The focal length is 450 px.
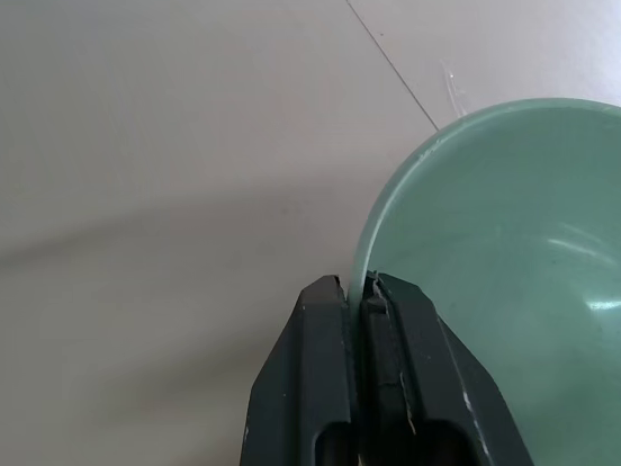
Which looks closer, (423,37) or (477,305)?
(477,305)

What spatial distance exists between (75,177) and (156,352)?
64mm

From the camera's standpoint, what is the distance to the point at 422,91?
0.678ft

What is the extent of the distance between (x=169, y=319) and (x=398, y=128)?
0.409ft

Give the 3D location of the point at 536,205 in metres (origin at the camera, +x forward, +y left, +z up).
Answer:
(0.128, -0.065, 0.008)

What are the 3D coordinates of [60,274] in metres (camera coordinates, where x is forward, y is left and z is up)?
(0.128, 0.073, -0.012)

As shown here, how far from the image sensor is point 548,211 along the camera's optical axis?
130 millimetres

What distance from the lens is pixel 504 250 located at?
5.13 inches

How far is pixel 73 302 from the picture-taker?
0.413 ft

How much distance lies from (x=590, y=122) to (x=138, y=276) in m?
0.130

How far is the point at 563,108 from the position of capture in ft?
0.349

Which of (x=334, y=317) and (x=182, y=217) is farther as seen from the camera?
(x=182, y=217)

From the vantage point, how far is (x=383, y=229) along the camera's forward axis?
0.096 m

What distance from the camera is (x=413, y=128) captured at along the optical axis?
7.74 inches

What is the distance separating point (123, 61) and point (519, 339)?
167 mm

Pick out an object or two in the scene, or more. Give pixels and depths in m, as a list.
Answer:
- green bowl [528, 294]: 0.133 m

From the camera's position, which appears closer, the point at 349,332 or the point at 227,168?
the point at 349,332

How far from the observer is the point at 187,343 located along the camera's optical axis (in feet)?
0.411
